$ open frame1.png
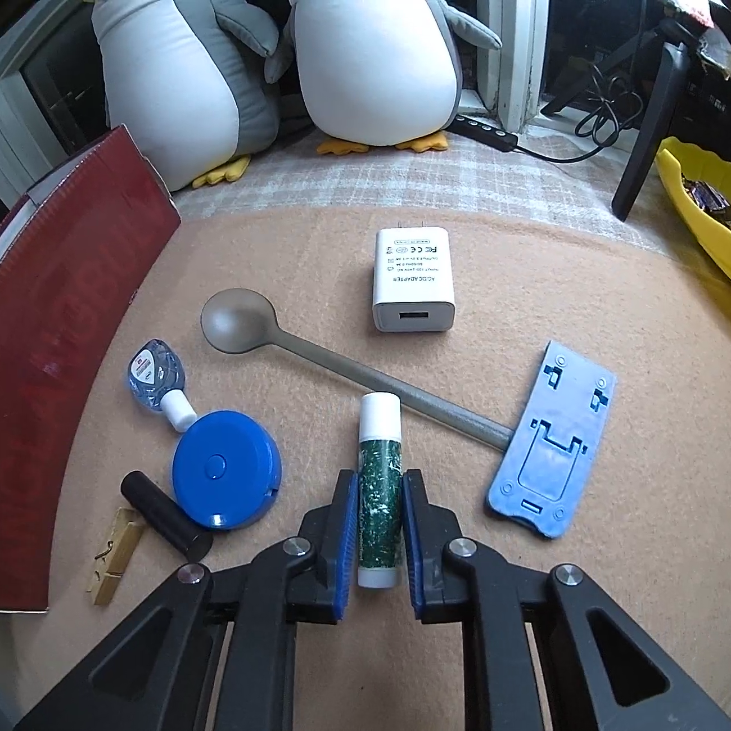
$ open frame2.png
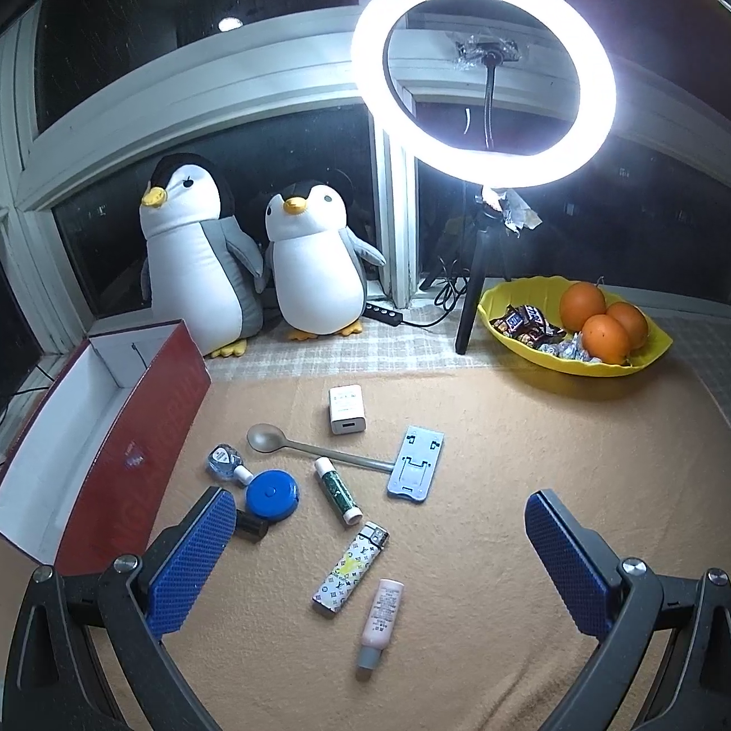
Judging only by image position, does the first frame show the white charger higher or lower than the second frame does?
higher
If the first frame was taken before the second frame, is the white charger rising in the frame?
no
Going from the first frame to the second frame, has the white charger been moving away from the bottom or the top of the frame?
the top
